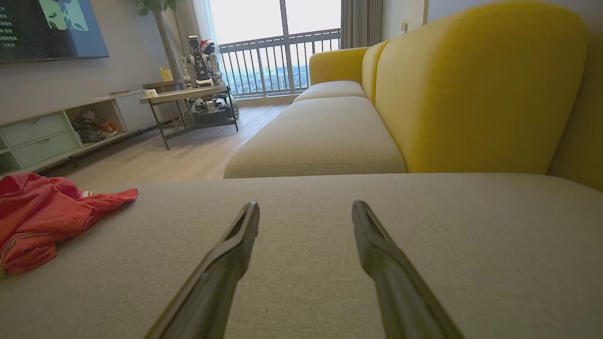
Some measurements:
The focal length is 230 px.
What distance separates the spot at 536,296 from the camera? Answer: Its depth is about 8.2 inches.
How much more remote from the camera is the spot at 313,24 than the spot at 216,111? Answer: About 18.5 inches.
When you look at this picture and think about how far things are from the camera, which would you say is nearer, the spot at 185,106 or the spot at 429,49? Answer: That's the spot at 429,49.
Can you measure the spot at 557,254 to the spot at 216,111? Answer: About 125.1 inches apart.
What's the camera's distance to the spot at 139,280? Answer: Maybe 11.0 inches.
Give me the range from the camera to the spot at 557,254. Answer: Depth: 9.7 inches.
